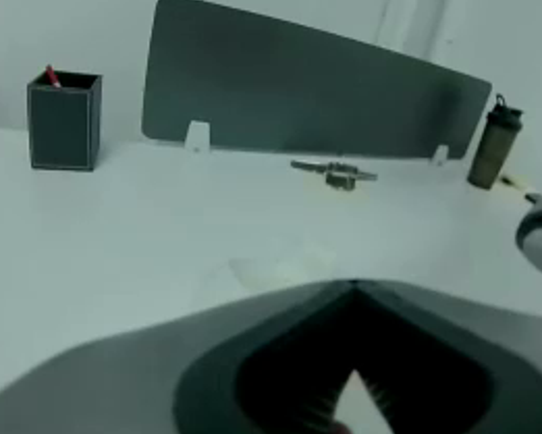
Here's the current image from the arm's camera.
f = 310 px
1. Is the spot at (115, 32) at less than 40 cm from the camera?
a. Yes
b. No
b
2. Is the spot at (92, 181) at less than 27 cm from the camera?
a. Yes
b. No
b
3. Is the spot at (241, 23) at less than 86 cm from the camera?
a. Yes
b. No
a
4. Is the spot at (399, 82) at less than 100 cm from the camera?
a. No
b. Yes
b
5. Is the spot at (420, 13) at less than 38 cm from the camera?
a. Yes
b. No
b
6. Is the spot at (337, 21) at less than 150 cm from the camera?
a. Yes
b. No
a
